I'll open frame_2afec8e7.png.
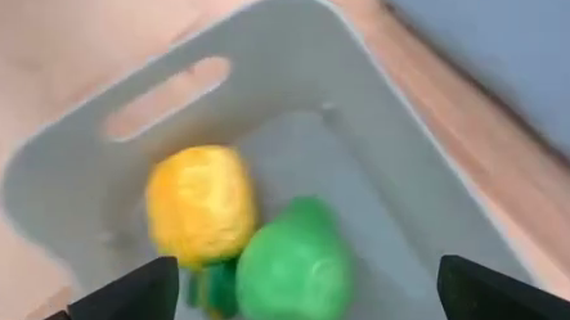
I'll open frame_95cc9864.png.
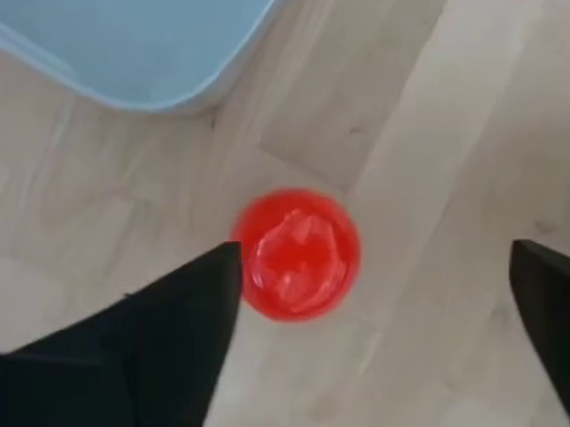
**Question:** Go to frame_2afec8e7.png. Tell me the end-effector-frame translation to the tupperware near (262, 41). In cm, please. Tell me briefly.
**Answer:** 1.5 centimetres left, 6.0 centimetres up and 7.2 centimetres forward to get there.

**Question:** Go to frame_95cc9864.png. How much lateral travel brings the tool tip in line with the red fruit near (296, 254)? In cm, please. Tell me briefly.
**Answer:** It comes to 2.4 centimetres left.

